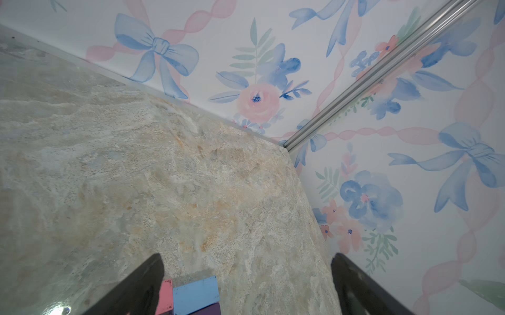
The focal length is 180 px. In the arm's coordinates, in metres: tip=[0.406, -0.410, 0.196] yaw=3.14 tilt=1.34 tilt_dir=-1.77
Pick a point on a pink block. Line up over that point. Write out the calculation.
Pink block: pixel (165, 303)
Going straight down, the gripper lands at: (144, 308)
Error right in the image ~ 0.017 m
Error up in the image ~ 0.004 m
Image right, in the arm's axes = (cos(yaw), sin(yaw)) = (cos(3.14), sin(3.14)) = (-1.000, 0.002)
Image up, in the arm's axes = (-sin(yaw), cos(yaw)) = (-0.002, -1.000)
Move = error right * image right + error up * image up = 0.017 * (-1.000, 0.002) + 0.004 * (-0.002, -1.000) = (-0.017, -0.004) m
New position = tip + move = (0.406, -0.410) + (-0.017, -0.004) = (0.389, -0.414) m
Length of the move = sqrt((-0.017)**2 + (-0.004)**2) = 0.017 m
Lined up before moving (within 0.02 m)? 0.017 < 0.02, so yes
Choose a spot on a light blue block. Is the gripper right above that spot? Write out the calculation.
Light blue block: pixel (195, 295)
Going straight down, the gripper lands at: (144, 308)
Error right in the image ~ 0.051 m
Error up in the image ~ 0.014 m
Image right, in the arm's axes = (cos(yaw), sin(yaw)) = (cos(3.14), sin(3.14)) = (-1.000, 0.002)
Image up, in the arm's axes = (-sin(yaw), cos(yaw)) = (-0.002, -1.000)
Move = error right * image right + error up * image up = 0.051 * (-1.000, 0.002) + 0.014 * (-0.002, -1.000) = (-0.051, -0.014) m
New position = tip + move = (0.406, -0.410) + (-0.051, -0.014) = (0.355, -0.424) m
Length of the move = sqrt((-0.051)**2 + (-0.014)**2) = 0.053 m
Lined up (within 0.02 m)? 0.053 >= 0.02, so no
